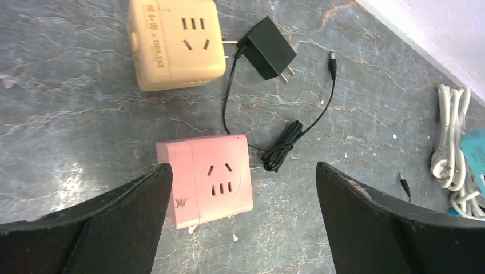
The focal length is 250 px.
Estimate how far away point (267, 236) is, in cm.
26.8
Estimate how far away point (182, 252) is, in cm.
22.4
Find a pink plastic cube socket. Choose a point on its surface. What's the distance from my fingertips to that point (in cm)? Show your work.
Where the fingertips would meet: pixel (243, 168), depth ≈ 14.9 cm
Pink plastic cube socket: pixel (211, 196), depth ≈ 17.4 cm
Forward = object depth − fingertip depth = 17.4 − 14.9 = 2.5 cm
Right of the fingertips ≈ -2.3 cm
Down from the fingertips ≈ 2.3 cm
Straight-line distance = √(forward² + right² + down²) = √(2.5² + (-2.3)² + 2.3²) = 4.1 cm
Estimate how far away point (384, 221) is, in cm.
7.6
